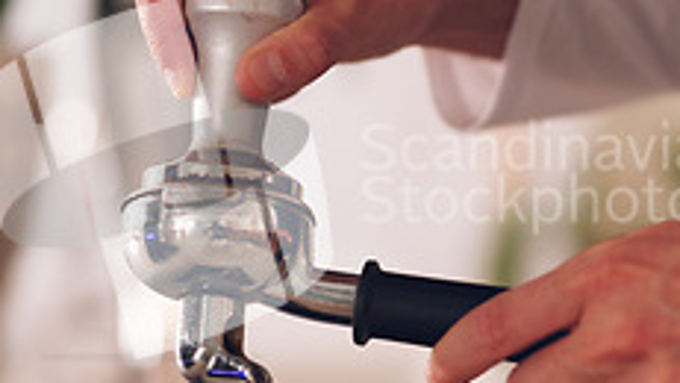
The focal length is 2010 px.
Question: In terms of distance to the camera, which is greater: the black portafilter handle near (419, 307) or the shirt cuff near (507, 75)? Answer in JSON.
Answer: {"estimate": "shirt cuff"}

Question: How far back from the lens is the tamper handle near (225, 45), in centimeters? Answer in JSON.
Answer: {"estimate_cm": 67}

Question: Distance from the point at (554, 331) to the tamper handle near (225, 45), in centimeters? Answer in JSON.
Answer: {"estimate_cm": 14}

